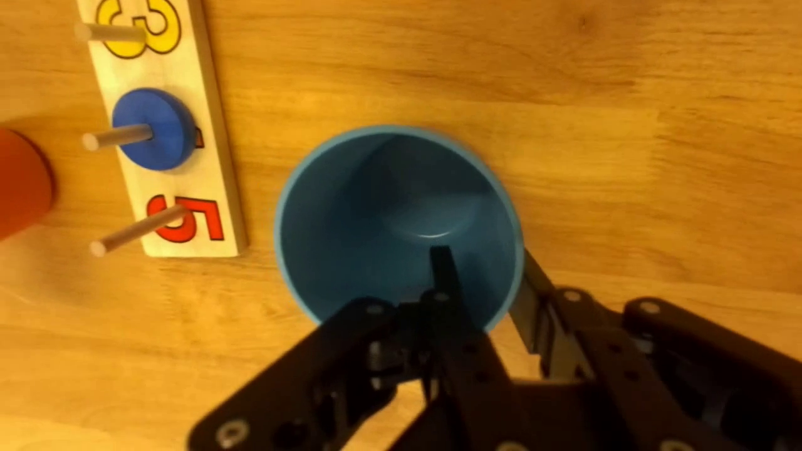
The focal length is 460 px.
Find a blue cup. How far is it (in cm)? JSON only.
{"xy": [391, 193], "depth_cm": 21.7}
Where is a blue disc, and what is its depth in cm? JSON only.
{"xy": [148, 107], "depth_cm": 20.8}
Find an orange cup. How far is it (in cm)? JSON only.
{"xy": [26, 182], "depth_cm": 23.8}
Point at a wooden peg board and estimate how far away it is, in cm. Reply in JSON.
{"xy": [165, 63], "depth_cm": 21.0}
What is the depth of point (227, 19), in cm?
21.1
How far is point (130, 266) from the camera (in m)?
0.27
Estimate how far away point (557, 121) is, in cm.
20.2
